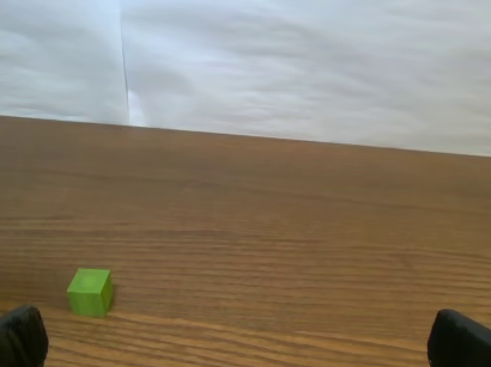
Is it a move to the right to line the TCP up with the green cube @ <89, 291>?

no

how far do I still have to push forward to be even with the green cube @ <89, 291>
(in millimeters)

163 mm

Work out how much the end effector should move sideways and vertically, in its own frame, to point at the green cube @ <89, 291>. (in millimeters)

117 mm to the left, then 126 mm down

